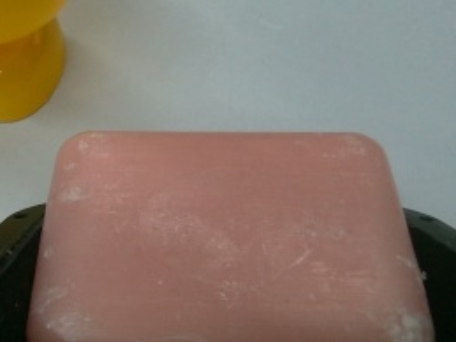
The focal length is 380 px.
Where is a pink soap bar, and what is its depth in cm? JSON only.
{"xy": [228, 268], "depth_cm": 6.6}
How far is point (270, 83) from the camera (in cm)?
13.5
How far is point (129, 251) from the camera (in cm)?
6.8
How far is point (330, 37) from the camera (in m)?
0.144
